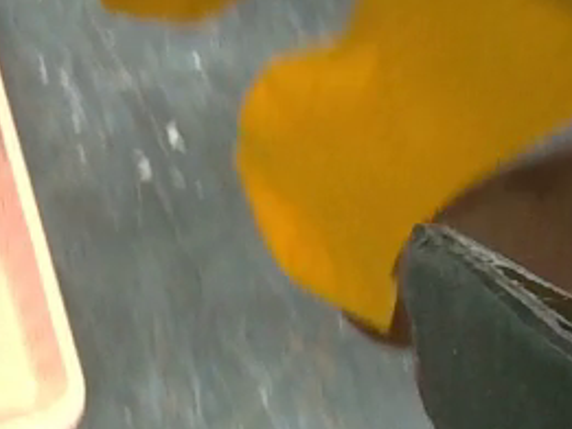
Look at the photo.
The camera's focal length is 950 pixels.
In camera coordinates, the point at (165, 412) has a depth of 18 in.
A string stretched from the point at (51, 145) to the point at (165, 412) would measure 6 in.
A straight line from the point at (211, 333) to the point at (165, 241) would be 2 in long.
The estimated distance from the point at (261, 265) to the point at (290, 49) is 5 in.
